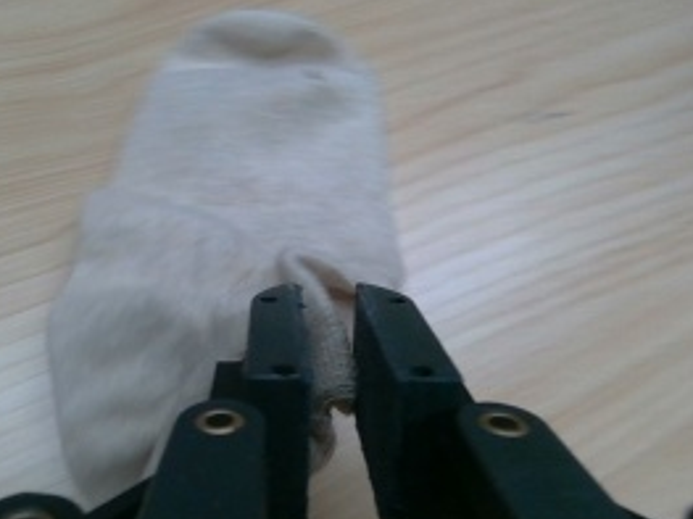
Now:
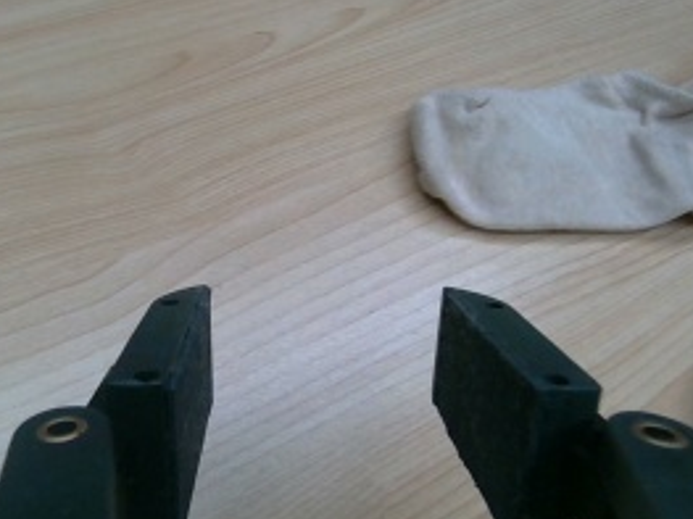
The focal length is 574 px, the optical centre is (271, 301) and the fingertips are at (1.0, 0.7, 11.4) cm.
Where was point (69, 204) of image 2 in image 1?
[34, 152]
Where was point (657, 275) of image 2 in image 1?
out of view
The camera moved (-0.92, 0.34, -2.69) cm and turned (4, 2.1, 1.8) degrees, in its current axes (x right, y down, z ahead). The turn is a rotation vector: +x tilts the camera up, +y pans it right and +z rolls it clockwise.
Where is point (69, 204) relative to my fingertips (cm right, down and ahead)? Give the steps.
In image 1: (34, 152)
Lens distortion: small
Without the rotation = (34, 152) rotated by (-4, -2.1, -1.8) degrees = (9, 200)
Parallax in x = 9 - 69 = -60 px
Pixels from centre = 9 - 271 = -262 px
Depth = (focal length * move right - pixels from centre * move ahead) / parallax = (574 * (-0.92) - (-262) * (-2.69)) / (-60) = (-528.08 - 704.78) / (-60) = -1232.86 / (-60) = 20.5 cm
Right of the camera = (x - centre x) * depth / focal length = (69 - 271) * 20.5 / 574 = -7.2 cm
Down from the camera = (y - centre y) * depth / focal length = (204 - 301) * 20.5 / 574 = -3.5 cm
Offset = (right, down, depth) - fingertips = (-7.2, -3.5, 20.5) - (1.0, 0.7, 11.4) = (-8.2, -4.2, 9.1) cm
If I closed now, would that point be between the fingertips? no
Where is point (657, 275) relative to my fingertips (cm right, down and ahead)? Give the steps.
In image 1: out of view, so can't triangulate
Depth: about 19.6 cm
Right of the camera = (x - centre x) * depth / focal length = (657 - 271) * 19.6 / 574 = 13.2 cm
Down from the camera = (y - centre y) * depth / focal length = (275 - 301) * 19.6 / 574 = -0.9 cm
Offset = (right, down, depth) - fingertips = (13.2, -0.9, 19.6) - (1.0, 0.7, 11.4) = (12.2, -1.6, 8.2) cm
If I closed now, would that point be between the fingertips? no
